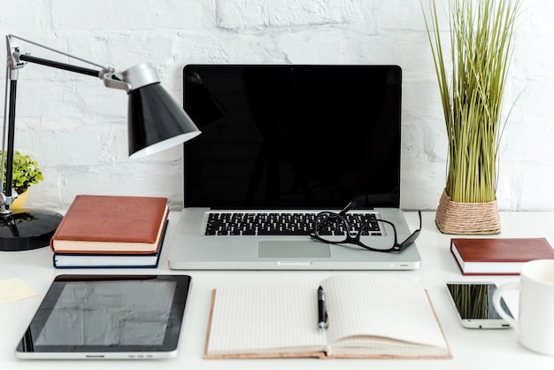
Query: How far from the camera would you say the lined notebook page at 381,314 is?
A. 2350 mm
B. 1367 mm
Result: B.
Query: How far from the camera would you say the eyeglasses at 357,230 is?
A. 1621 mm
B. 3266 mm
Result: A.
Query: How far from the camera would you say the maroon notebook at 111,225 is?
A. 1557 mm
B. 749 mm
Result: A.
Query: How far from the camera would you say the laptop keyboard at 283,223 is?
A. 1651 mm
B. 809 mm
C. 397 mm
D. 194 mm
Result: A.
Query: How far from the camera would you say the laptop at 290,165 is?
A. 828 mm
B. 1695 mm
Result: B.
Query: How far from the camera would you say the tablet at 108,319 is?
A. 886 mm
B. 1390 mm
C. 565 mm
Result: B.
